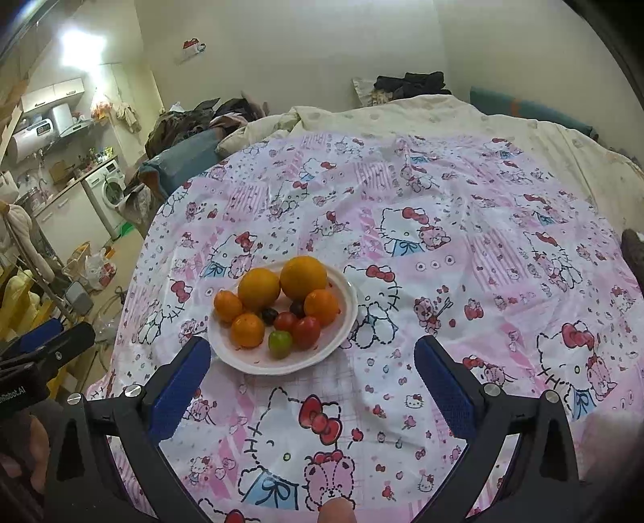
<question>Would a ruler show the red tomato at (305, 333) as wider than 0.09 m? Write 1 for yes and 0 for no.</question>
<answer>0</answer>
<question>Which has the larger distance to the camera, the cloth at (432, 225) or the white plate at (256, 360)?</question>
<answer>The cloth</answer>
